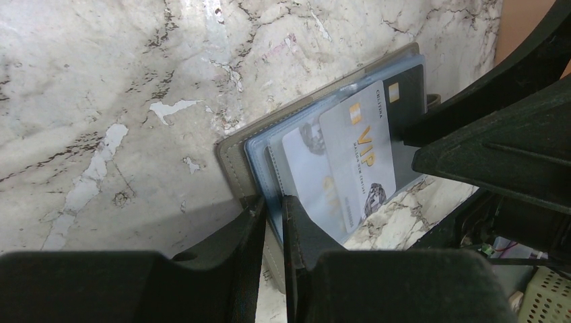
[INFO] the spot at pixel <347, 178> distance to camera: 18 centimetres
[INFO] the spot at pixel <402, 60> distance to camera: 19 centimetres
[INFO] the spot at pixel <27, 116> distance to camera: 9 centimetres
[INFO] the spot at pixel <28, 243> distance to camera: 10 centimetres
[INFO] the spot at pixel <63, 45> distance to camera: 9 centimetres
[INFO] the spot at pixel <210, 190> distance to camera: 14 centimetres
